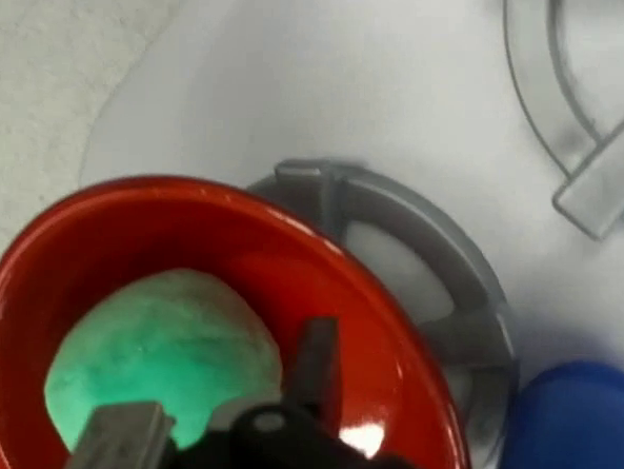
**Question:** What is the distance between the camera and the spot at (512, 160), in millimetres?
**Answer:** 230

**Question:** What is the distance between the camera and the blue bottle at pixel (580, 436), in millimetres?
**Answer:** 203

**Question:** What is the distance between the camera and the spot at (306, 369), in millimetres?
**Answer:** 132

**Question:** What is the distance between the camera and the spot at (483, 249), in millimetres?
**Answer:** 243

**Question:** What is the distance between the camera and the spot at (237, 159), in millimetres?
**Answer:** 275

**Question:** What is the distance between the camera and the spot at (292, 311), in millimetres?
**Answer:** 264

